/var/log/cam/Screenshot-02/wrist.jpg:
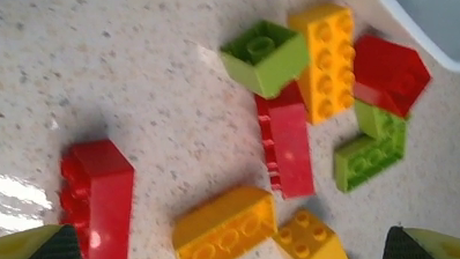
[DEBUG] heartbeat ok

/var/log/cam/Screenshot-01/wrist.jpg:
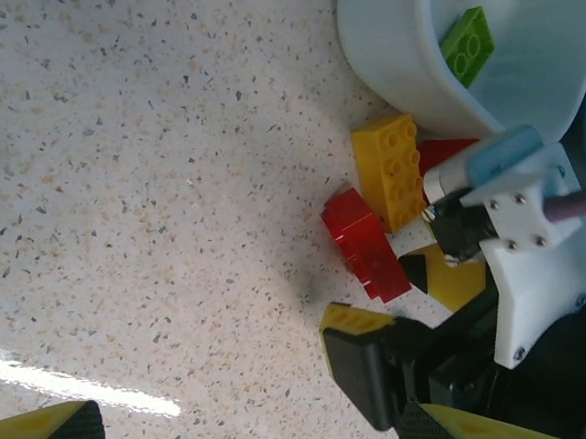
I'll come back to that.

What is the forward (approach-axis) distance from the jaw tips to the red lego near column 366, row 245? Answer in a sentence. To be level with the red lego near column 366, row 245, the gripper must still advance 0.147 m.
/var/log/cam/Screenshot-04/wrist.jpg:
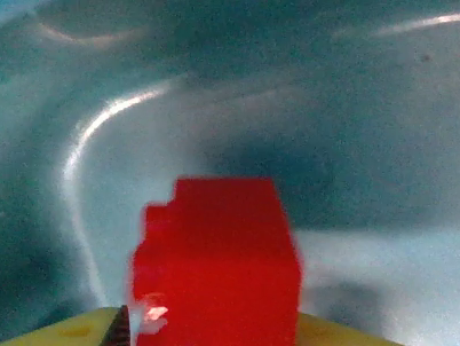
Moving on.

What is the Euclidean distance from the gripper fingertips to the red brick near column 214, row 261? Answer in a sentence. The straight-line distance between the gripper tips and the red brick near column 214, row 261 is 0.035 m.
